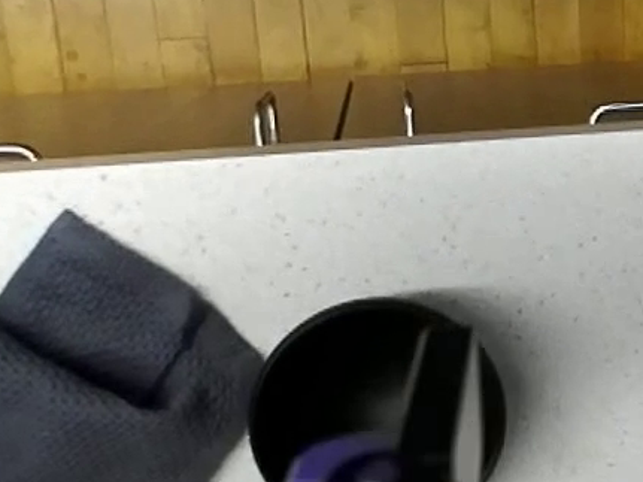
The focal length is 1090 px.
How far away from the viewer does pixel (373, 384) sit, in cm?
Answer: About 56.4 cm.
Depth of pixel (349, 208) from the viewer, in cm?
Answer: About 55.9 cm.
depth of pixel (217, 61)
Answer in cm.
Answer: About 135.0 cm.
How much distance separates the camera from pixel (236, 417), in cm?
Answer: About 57.8 cm.
